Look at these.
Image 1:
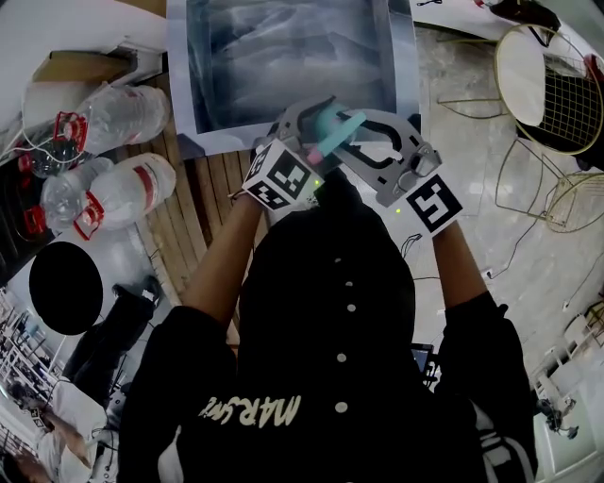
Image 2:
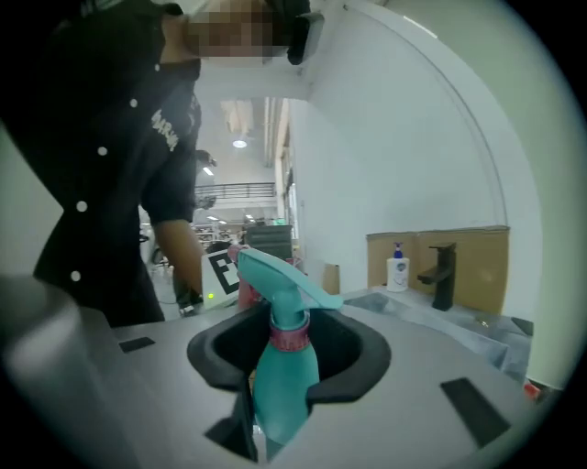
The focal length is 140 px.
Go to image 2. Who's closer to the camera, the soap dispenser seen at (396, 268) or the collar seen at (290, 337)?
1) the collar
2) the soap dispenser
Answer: 1)
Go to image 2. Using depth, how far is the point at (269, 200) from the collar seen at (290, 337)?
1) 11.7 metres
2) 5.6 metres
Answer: 2)
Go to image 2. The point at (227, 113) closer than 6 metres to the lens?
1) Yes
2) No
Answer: 1)
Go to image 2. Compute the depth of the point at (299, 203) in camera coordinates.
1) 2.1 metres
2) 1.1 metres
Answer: 1)
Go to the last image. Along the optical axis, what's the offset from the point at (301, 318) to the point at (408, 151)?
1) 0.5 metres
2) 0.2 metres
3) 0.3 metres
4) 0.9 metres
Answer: 3)
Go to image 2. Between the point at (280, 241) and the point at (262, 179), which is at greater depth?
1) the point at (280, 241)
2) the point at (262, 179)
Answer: 2)
